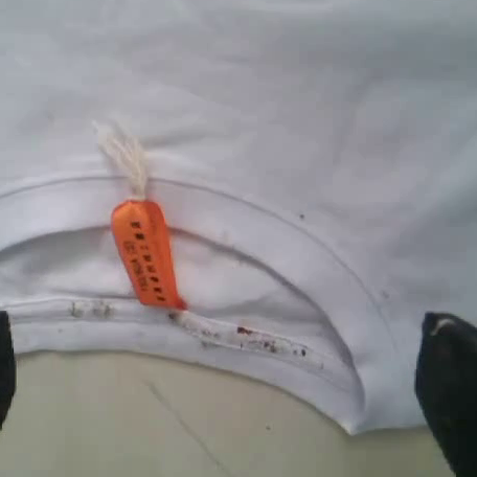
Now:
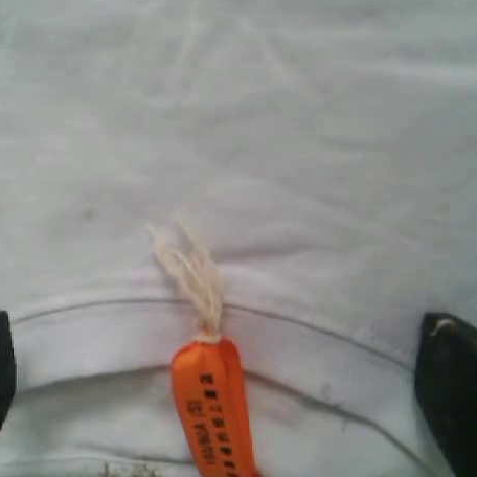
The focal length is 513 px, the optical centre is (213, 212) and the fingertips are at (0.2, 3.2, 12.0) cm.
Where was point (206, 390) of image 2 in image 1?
[136, 233]
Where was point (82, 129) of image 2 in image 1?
[40, 52]
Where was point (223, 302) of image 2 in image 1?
[149, 175]
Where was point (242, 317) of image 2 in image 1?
[164, 187]
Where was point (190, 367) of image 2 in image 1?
[124, 217]
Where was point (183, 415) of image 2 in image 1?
[122, 254]
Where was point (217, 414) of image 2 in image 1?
[145, 251]
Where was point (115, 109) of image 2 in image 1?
[64, 36]
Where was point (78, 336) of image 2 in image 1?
[46, 205]
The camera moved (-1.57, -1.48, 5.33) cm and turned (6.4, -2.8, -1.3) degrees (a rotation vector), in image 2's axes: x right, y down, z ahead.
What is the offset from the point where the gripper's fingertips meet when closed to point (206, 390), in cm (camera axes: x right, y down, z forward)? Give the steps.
Same point in image 1: (136, 233)
Lens distortion: small
With the camera's turn undone = (136, 233) rotated by (-6.4, 2.8, 1.3) degrees = (160, 289)
Parallax in y = 289 - 390 = -101 px
Pixels from centre = 289 - 212 = 77 px
Depth = (focal length * move down - pixels from centre * move ahead) / parallax = (513 * (-1.48) - 77 * 5.33) / (-101) = (-759.24 - 410.41) / (-101) = -1169.65 / (-101) = 11.6 cm
Right of the camera = (x - centre x) * depth / focal length = (206 - 213) * 11.6 / 513 = -0.2 cm
Down from the camera = (y - centre y) * depth / focal length = (390 - 212) * 11.6 / 513 = 4.0 cm
Offset = (right, down, depth) - fingertips = (-0.2, 4.0, 11.6) - (0.2, 3.2, 12.0) = (-0.4, 0.8, -0.4) cm
Between the fingers? yes
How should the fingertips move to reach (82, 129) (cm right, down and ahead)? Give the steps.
Same point in image 1: (40, 52)
Lens distortion: small
With the camera's turn undone = (40, 52) rotated by (-6.4, 2.8, 1.3) degrees = (75, 111)
Parallax in y = 111 - 129 = -18 px
Pixels from centre = 111 - 212 = -101 px
Depth = (focal length * move down - pixels from centre * move ahead) / parallax = (513 * (-1.48) - (-101) * 5.33) / (-18) = (-759.24 - (-538.33)) / (-18) = -220.91 / (-18) = 12.3 cm
Right of the camera = (x - centre x) * depth / focal length = (82 - 213) * 12.3 / 513 = -3.1 cm
Down from the camera = (y - centre y) * depth / focal length = (129 - 212) * 12.3 / 513 = -2.0 cm
Offset = (right, down, depth) - fingertips = (-3.1, -2.0, 12.3) - (0.2, 3.2, 12.0) = (-3.3, -5.2, 0.3) cm
Between the fingers? no
